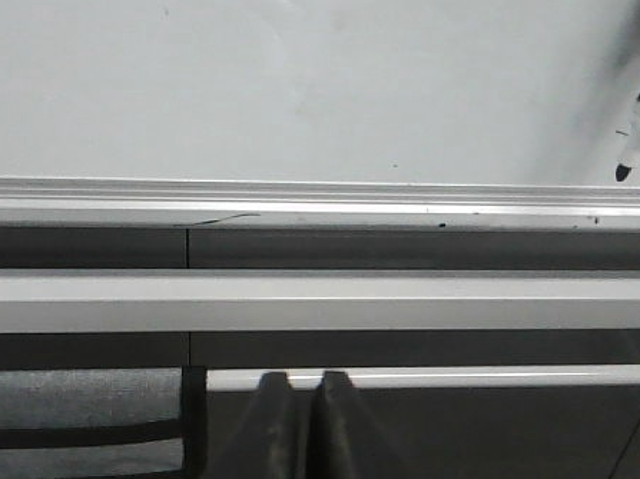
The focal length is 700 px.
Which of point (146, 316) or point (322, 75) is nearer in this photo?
point (322, 75)

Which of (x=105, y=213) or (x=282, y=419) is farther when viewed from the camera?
(x=105, y=213)

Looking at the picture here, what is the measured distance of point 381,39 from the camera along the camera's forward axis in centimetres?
23.7

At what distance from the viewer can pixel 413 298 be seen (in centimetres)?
30.6

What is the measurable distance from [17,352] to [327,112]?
17.8cm

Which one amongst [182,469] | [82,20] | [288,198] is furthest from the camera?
[182,469]

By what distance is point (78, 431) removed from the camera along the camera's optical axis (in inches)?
13.14

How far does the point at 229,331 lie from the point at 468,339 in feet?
0.374

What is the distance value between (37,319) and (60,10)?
0.129 m

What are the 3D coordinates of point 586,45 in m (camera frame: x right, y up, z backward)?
(0.093, 0.068, -0.248)

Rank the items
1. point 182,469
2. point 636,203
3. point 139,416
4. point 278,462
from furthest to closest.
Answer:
point 182,469, point 139,416, point 636,203, point 278,462

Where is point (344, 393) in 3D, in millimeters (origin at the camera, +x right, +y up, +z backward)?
(3, -22, -103)

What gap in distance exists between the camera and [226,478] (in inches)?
3.17

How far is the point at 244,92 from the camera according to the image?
243mm

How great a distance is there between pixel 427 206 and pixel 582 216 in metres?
0.064

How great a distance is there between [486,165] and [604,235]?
0.068 m

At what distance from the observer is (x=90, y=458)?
0.347 m

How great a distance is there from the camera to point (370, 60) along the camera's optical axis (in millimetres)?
242

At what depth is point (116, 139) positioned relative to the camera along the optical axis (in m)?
0.250

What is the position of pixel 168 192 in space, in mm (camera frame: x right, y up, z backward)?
(-57, 18, -263)

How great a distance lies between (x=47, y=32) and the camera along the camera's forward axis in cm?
22.4

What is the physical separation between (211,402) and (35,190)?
0.139 meters

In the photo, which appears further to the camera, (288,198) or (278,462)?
(288,198)
